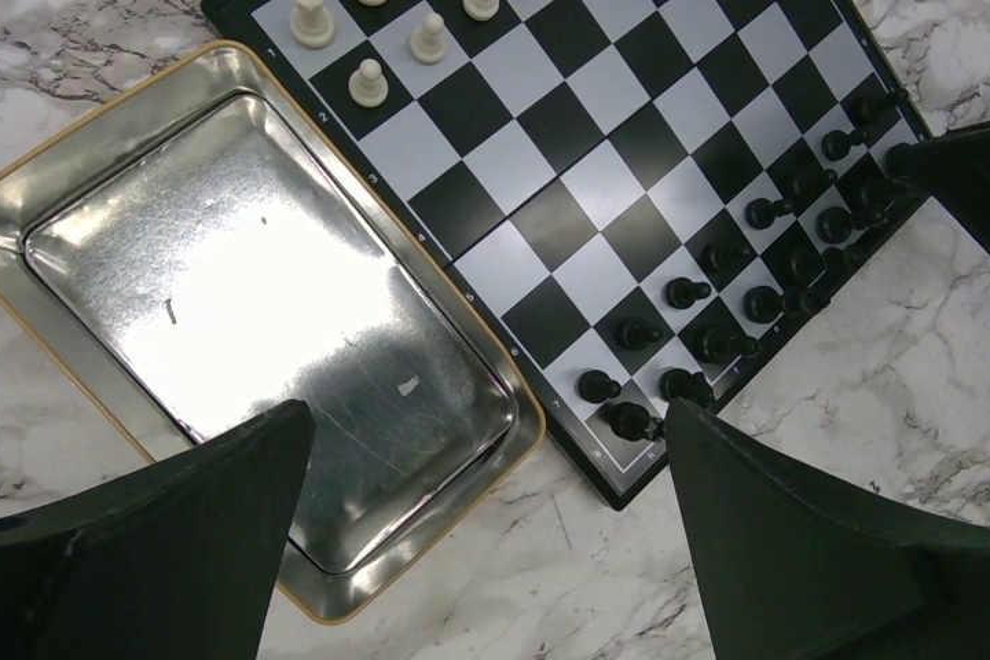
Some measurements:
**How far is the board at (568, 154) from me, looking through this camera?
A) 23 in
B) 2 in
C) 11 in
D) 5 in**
C

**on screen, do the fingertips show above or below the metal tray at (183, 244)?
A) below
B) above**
A

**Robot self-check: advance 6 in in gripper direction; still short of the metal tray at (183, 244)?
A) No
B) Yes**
A

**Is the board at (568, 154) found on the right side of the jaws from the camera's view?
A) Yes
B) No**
A

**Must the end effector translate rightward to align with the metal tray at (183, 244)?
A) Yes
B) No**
B

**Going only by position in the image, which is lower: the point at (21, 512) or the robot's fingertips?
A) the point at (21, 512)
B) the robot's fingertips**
A

